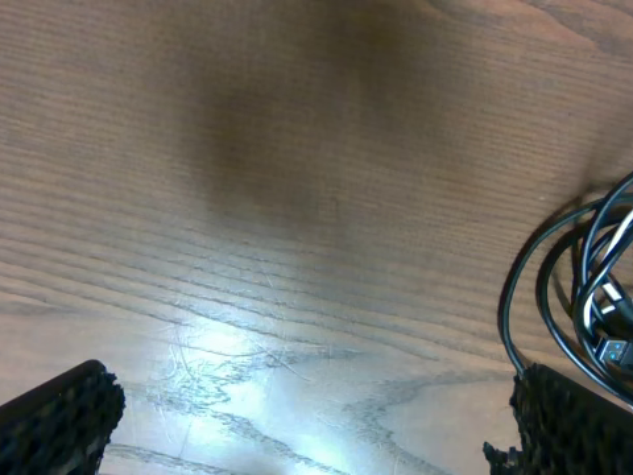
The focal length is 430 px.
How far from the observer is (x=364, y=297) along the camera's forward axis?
229mm

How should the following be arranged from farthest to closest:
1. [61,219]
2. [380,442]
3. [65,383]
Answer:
[380,442] > [61,219] > [65,383]

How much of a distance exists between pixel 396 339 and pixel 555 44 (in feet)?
0.59

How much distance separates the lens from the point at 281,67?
0.707ft

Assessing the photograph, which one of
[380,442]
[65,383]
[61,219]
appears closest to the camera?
[65,383]

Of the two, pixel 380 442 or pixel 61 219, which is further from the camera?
pixel 380 442

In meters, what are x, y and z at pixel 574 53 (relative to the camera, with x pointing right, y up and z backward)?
(0.138, 0.099, -0.227)

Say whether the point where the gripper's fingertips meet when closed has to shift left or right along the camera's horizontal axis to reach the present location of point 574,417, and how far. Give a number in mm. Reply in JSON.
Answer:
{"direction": "right", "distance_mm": 48}

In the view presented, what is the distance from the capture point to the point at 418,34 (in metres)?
0.22

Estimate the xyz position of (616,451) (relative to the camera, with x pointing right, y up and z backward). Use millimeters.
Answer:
(48, -34, -68)

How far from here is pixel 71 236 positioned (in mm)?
214

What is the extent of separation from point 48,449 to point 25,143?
18.3 cm

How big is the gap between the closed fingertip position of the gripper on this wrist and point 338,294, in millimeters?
133

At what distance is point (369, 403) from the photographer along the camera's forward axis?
0.768ft

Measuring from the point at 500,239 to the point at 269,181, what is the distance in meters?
0.13

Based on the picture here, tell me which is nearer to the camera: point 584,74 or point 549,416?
point 549,416

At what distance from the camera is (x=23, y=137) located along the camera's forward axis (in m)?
0.21

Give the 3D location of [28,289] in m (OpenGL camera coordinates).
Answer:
(-0.145, -0.026, -0.215)

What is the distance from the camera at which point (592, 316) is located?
234 mm

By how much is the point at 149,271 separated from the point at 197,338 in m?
0.04

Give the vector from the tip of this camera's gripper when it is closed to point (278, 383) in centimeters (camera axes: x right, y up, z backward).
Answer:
(-2.0, -4.4, -13.4)

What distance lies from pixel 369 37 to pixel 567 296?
0.18m

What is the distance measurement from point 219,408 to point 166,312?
59mm

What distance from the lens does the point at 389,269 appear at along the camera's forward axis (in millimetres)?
229

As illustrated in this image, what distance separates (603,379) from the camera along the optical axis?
8.90 inches

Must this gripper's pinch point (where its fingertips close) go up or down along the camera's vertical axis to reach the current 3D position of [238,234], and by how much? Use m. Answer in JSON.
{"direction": "up", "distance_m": 0.036}

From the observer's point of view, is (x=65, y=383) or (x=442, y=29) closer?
(x=65, y=383)
